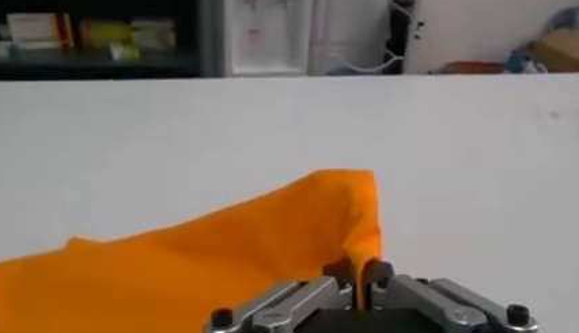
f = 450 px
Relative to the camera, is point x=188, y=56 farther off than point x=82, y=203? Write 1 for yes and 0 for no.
1
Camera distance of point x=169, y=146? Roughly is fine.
45 centimetres
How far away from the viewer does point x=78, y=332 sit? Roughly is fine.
26 centimetres
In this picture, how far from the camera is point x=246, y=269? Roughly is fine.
29 centimetres
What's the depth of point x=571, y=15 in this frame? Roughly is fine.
222 centimetres
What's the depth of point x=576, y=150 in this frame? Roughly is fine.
49 centimetres
